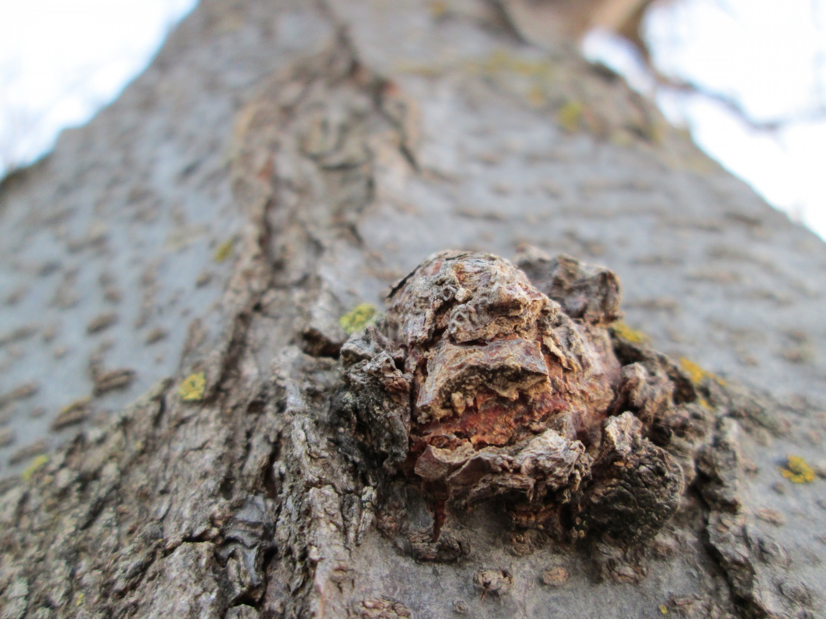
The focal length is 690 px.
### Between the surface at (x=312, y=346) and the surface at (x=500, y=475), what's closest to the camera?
The surface at (x=500, y=475)

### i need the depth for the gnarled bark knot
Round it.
About 5 inches

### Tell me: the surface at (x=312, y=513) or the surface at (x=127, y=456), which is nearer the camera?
The surface at (x=312, y=513)

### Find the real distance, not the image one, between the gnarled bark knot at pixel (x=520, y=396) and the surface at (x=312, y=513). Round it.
About 2 inches

